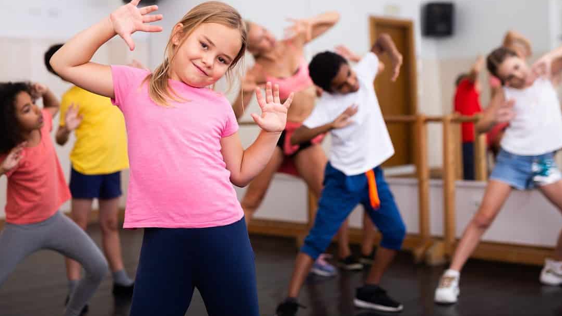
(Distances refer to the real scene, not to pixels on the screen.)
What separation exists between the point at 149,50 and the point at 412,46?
3658 mm

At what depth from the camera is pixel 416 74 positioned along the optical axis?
9096 mm

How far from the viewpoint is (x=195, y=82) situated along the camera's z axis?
5.53ft

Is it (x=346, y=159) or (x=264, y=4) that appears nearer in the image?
(x=346, y=159)

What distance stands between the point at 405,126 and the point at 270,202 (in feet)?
12.1

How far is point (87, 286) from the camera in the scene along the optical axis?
290 centimetres

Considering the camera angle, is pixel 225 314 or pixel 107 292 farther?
pixel 107 292

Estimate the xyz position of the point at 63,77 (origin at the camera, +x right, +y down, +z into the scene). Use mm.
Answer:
(-515, -190, 1700)

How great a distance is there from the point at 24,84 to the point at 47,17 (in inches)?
153

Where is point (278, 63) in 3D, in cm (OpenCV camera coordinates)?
(-1, -55, 418)

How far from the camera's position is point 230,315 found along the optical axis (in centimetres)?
171

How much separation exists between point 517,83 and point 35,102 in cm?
227

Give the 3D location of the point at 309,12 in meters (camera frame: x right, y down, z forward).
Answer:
(0.27, -1.42, 7.00)

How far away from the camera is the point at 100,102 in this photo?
370cm

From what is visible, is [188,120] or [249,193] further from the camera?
[249,193]

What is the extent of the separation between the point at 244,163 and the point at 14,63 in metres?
5.01

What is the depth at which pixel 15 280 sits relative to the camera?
4208 millimetres

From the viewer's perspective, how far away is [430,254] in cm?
445

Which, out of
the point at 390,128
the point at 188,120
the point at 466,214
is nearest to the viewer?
the point at 188,120

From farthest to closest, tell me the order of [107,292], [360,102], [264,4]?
[264,4] → [107,292] → [360,102]

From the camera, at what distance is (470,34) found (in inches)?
370

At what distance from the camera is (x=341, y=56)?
3.22 metres

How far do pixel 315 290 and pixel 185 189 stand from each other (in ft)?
7.52
